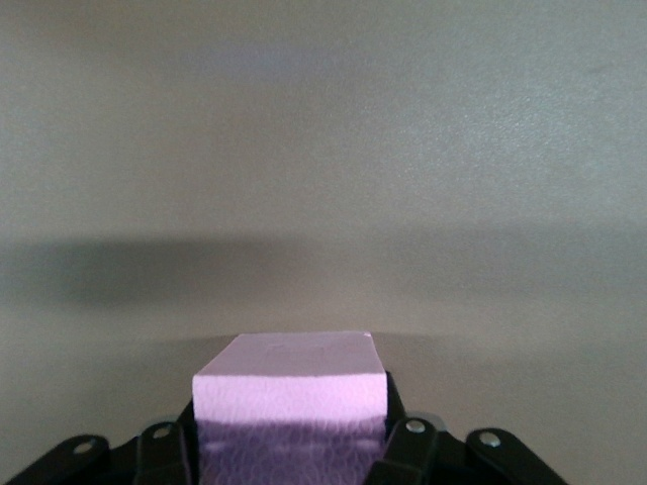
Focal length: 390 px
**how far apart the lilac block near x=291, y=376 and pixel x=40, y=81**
around 16.4 cm

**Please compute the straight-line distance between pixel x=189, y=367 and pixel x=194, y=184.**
around 8.4 cm

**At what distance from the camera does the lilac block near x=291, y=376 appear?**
around 11.3 cm

